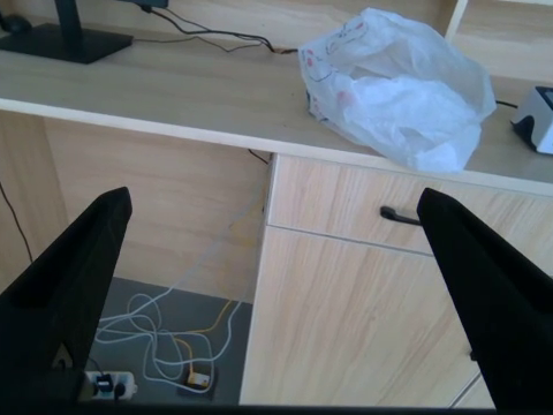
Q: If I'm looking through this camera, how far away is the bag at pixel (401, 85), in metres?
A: 0.455 metres
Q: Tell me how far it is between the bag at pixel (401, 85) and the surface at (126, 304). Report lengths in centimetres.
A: 123.2 centimetres
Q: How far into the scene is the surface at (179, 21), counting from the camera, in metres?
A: 0.876 metres
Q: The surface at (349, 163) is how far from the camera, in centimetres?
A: 51.3 centimetres
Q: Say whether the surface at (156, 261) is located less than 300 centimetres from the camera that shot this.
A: Yes
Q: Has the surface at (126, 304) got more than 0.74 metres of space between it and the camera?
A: Yes
